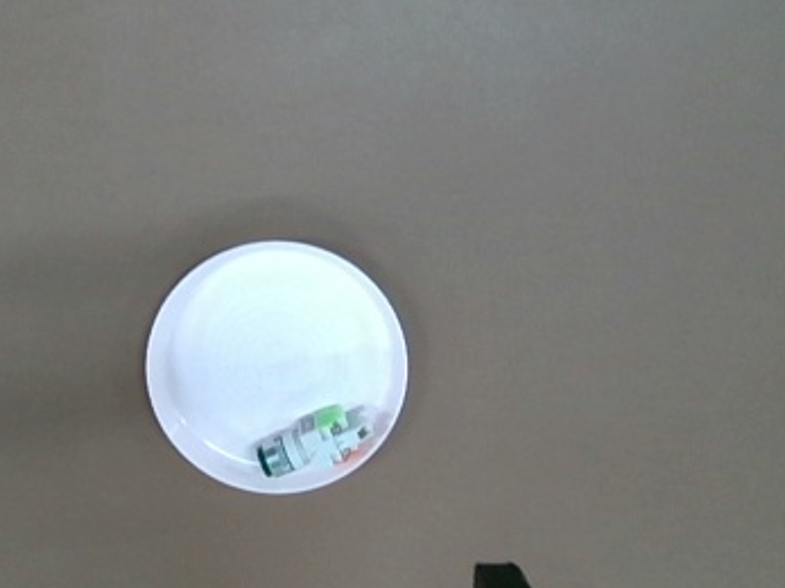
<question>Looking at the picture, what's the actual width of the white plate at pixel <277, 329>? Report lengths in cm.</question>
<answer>That'd be about 18.3cm.</answer>
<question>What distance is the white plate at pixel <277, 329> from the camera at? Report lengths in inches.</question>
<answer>Its depth is about 24.6in.</answer>
